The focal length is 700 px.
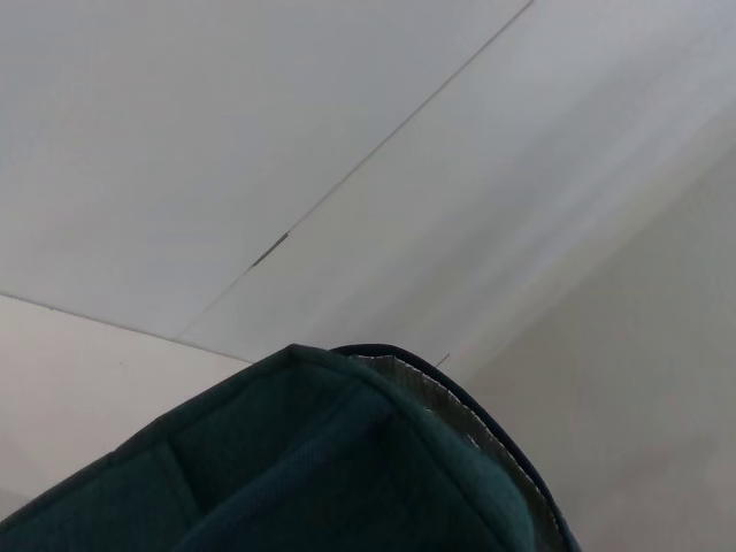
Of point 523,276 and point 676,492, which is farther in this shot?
point 676,492

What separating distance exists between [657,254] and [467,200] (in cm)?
94.3

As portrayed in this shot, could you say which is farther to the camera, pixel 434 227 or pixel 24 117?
pixel 434 227

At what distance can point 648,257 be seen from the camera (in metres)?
1.595

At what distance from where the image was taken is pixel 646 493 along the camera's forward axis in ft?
5.036

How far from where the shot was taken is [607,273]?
5.266 feet

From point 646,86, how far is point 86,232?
74.1 cm

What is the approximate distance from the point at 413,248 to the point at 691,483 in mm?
1063

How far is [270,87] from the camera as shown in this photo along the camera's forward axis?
0.474 metres

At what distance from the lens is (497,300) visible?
1.245m

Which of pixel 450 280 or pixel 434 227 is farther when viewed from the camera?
pixel 450 280

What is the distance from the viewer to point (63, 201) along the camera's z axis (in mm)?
436

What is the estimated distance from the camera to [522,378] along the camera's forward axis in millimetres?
1614

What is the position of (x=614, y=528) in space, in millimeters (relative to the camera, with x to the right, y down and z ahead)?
(551, 541, 1536)

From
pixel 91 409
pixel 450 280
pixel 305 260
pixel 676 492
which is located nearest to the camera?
pixel 91 409

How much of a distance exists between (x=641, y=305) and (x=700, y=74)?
26.98 inches

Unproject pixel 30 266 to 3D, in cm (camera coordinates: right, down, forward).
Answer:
(-21.5, -0.9, 46.1)

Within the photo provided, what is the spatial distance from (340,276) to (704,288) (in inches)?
44.16

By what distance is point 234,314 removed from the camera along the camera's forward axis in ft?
2.220

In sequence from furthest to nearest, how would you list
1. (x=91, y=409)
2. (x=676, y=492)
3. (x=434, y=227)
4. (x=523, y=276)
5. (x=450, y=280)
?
(x=676, y=492) > (x=523, y=276) > (x=450, y=280) > (x=434, y=227) > (x=91, y=409)

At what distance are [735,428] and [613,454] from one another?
0.259m

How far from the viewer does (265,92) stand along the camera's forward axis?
0.474 meters

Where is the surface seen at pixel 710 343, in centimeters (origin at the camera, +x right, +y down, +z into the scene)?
(76.4, 14.0, 154.8)
